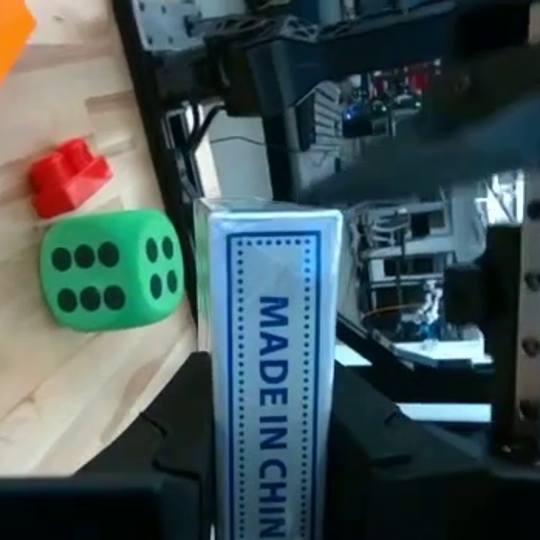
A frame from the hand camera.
(1) which one is shorter in length in real life, the red block at (71, 172) or the green dotted die?
Solution: red block
(2) Imagine sliding the red block at (71, 172) to where the green dotted die at (110, 252) is: how far left/right, up/down and forward/back does it go, by the camera's axes? (in meters)
Solution: 0.033 right, 0.059 down and 0.028 back
